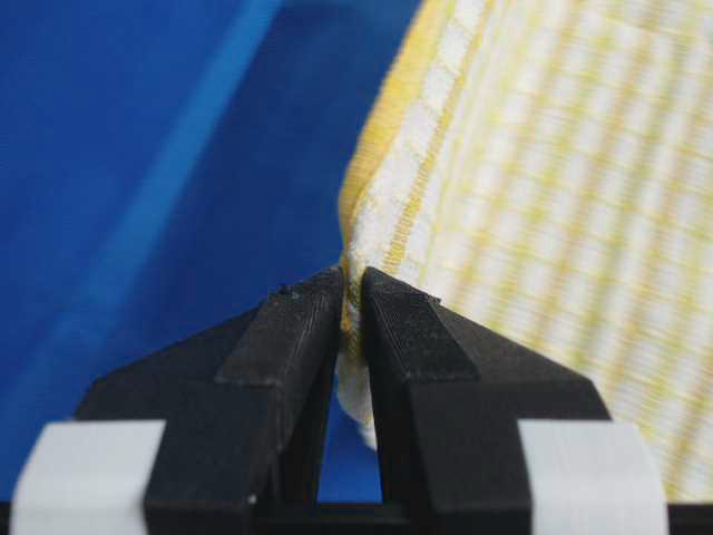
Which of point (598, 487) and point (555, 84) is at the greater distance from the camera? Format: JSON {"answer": "point (555, 84)"}
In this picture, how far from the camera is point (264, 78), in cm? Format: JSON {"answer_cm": 24}
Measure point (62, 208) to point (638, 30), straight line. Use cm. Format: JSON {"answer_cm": 20}
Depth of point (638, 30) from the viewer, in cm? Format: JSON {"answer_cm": 24}
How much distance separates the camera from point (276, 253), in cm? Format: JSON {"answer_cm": 22}
